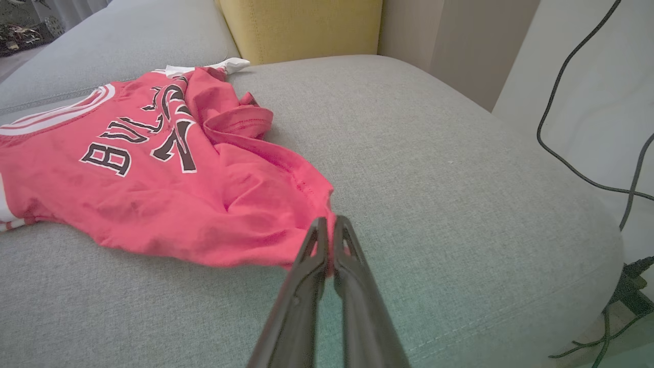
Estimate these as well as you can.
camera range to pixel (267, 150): 20 centimeters
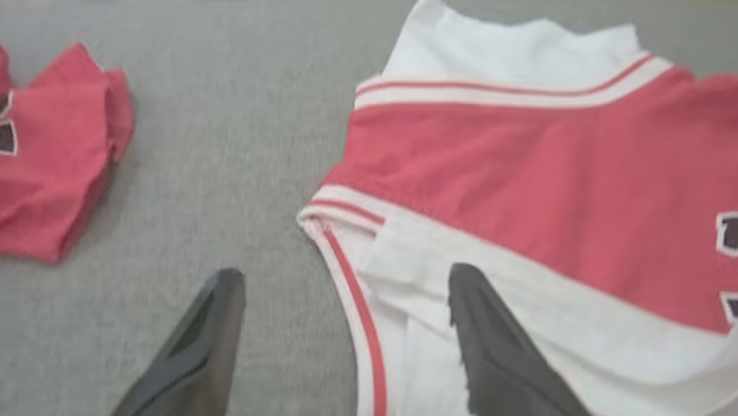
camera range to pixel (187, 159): 22 centimeters
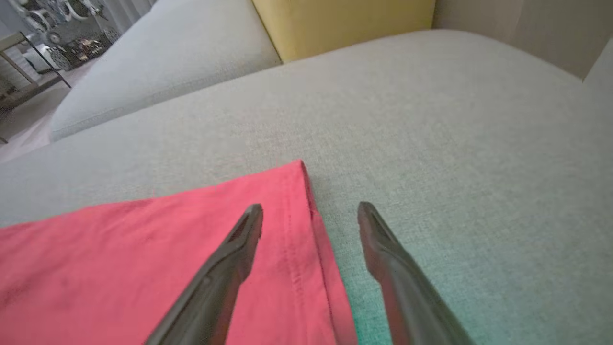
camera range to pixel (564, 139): 17 centimeters
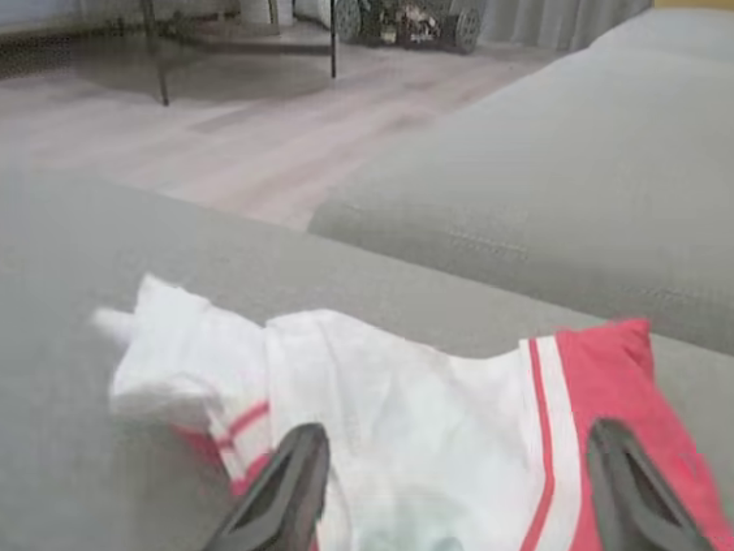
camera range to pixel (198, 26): 305 centimeters
